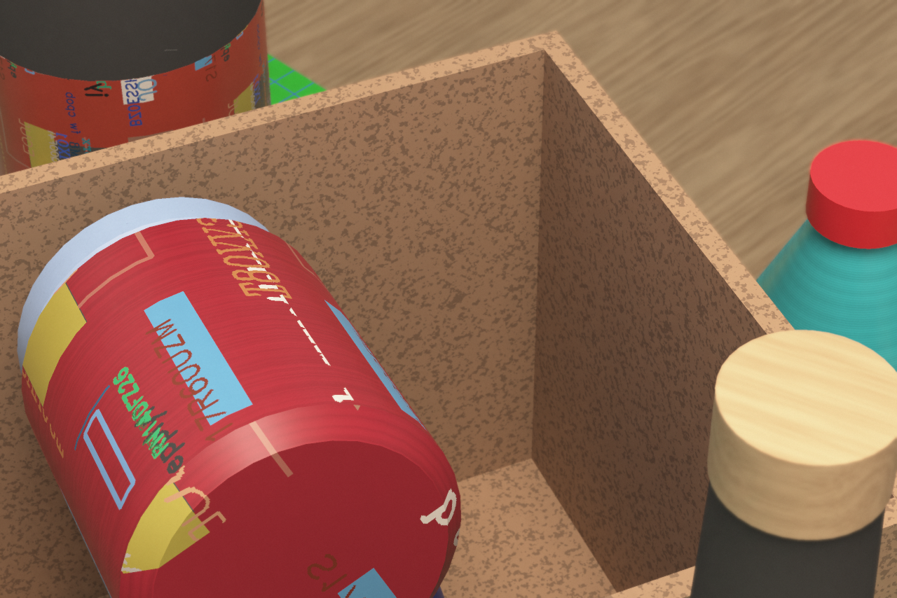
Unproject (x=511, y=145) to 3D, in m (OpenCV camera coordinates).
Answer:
(0.018, -0.044, 0.664)

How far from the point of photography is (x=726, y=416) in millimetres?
356

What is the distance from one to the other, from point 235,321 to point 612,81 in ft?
4.73

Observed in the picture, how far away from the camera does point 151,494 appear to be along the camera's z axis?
0.52 m

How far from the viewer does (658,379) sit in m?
0.64

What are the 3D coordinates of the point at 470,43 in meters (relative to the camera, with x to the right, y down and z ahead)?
(0.019, -0.223, 2.005)

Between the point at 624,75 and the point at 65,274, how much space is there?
1.41m

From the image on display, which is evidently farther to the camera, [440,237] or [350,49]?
[350,49]

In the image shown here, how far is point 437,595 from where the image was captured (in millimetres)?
634

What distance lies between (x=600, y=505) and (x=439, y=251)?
0.316 ft

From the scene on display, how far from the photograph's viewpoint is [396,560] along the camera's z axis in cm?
54.6

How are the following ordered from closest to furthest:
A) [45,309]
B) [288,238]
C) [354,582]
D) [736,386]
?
[736,386] < [354,582] < [45,309] < [288,238]

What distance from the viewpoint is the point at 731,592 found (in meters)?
0.38

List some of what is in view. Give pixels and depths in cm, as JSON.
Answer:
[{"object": "jar", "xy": [226, 418], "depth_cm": 51.9}]

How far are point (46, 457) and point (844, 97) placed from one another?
1.45m

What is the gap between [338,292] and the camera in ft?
2.21

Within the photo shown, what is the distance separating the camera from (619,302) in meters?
0.65

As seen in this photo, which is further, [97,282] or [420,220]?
[420,220]
